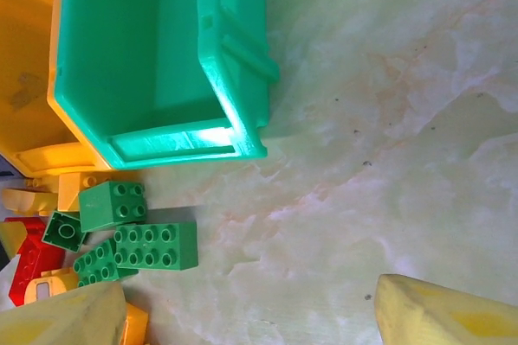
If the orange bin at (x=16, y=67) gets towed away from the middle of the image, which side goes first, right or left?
left
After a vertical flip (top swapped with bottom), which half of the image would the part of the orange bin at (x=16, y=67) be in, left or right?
left
